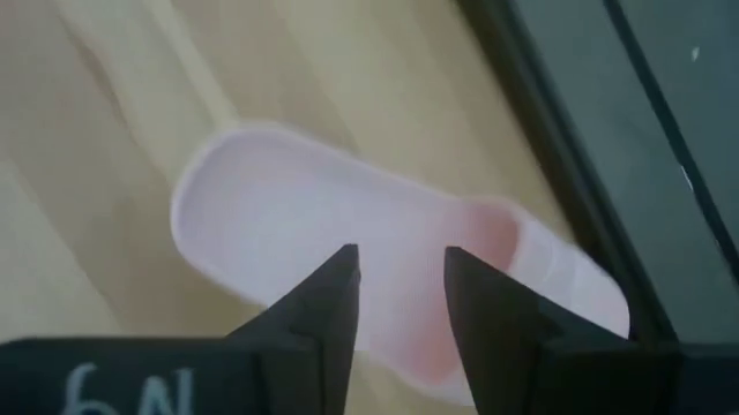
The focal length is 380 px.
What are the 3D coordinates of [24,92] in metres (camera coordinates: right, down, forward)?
(-0.149, -0.050, 0.161)

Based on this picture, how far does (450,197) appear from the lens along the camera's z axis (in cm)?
21.5

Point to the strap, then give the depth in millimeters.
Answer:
[543,259], 165 millimeters

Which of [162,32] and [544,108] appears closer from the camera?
[162,32]

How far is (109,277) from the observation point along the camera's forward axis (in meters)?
0.168

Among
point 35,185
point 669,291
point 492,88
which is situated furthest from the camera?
point 669,291

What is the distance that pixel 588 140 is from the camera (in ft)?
0.761

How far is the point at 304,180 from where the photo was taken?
0.629ft

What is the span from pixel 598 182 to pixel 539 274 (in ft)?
0.328

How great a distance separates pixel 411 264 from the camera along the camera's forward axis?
204 mm

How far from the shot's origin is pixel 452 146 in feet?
0.711

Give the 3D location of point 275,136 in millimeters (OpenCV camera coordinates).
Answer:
(-47, -36, 188)

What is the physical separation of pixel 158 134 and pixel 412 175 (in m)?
0.129

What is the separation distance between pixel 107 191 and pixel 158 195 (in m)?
0.021

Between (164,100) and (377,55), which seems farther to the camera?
(377,55)

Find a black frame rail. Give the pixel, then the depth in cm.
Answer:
(554,127), 21.9 cm

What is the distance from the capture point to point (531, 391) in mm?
62

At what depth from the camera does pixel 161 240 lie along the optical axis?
17.4cm

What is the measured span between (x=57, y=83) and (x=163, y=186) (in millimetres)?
62
